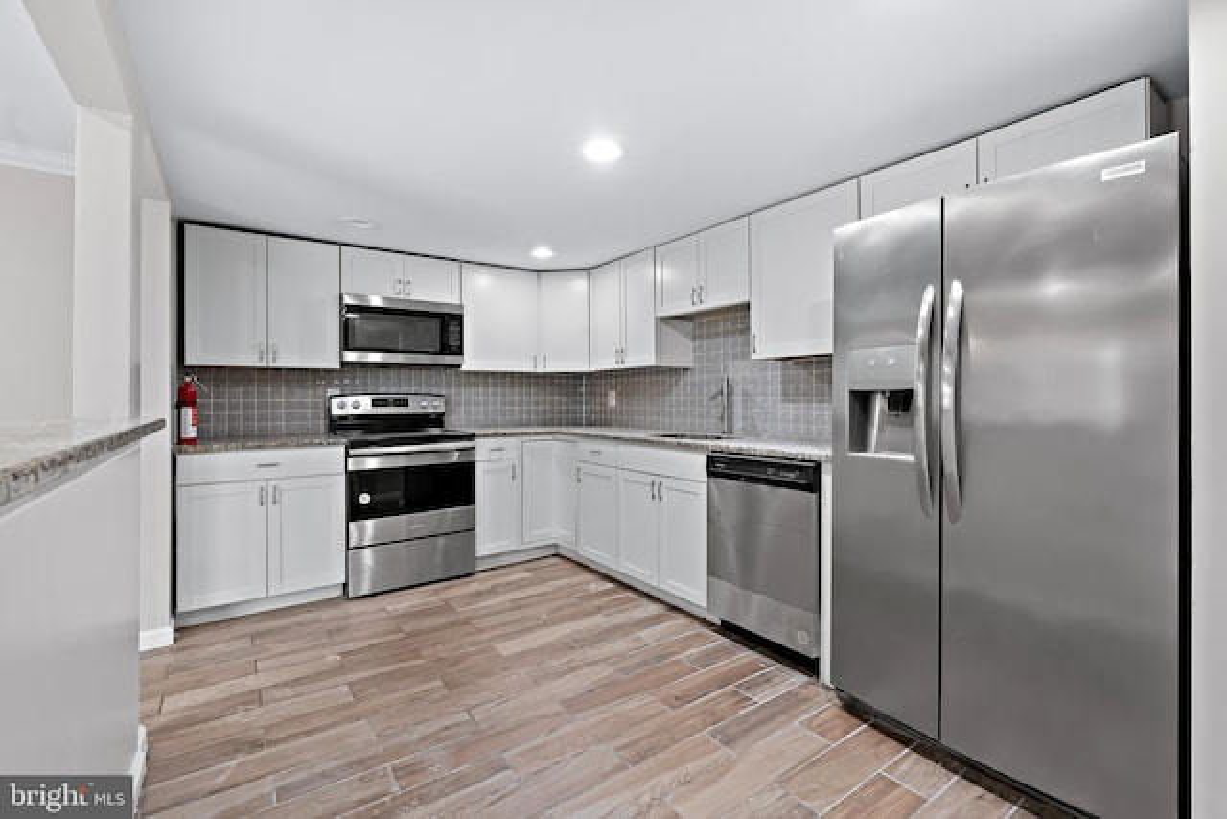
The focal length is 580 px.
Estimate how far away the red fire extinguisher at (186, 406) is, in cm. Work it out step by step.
Edge pixels: (186, 375), (188, 444)
Actual span ≈ 37.7 cm
Span in pixels = sqrt((188 - 186)^2 + (444 - 375)^2) = 69 px
Distance = focal length * actual span / span in pixels = 580 * 37.7 / 69 = 316.9 cm
